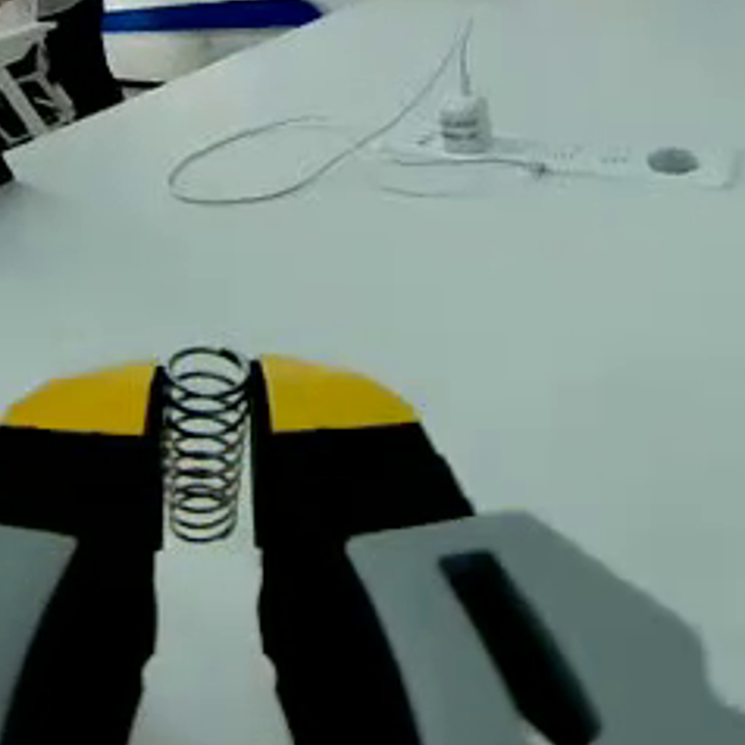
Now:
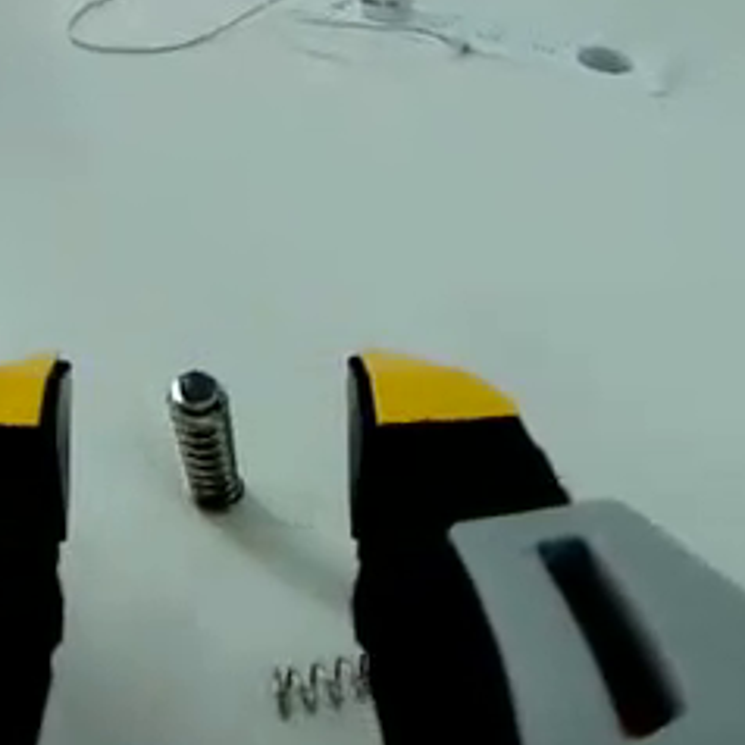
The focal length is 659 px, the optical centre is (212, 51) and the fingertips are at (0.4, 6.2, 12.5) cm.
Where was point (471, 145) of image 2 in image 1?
[551, 265]
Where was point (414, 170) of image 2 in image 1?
[499, 295]
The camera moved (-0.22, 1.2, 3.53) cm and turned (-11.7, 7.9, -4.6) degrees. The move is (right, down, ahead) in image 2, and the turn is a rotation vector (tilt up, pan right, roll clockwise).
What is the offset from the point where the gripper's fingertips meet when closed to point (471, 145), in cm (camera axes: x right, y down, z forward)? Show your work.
Match in image 1: (551, 265)
Lens distortion: too large to triangulate
Estimated depth ≈ 32.2 cm
Right of the camera ≈ 13.4 cm
Down from the camera ≈ 4.9 cm
Offset = (right, down, depth) − fingertips = (13.4, 4.9, 32.2) − (0.4, 6.2, 12.5) = (13.0, -1.3, 19.7) cm
Between the fingers? no
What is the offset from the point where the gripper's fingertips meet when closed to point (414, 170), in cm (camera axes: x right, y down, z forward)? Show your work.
Match in image 1: (499, 295)
Lens distortion: too large to triangulate
Estimated depth ≈ 31.0 cm
Right of the camera ≈ 9.9 cm
Down from the camera ≈ 5.9 cm
Offset = (right, down, depth) − fingertips = (9.9, 5.9, 31.0) − (0.4, 6.2, 12.5) = (9.5, -0.3, 18.5) cm
Between the fingers? no
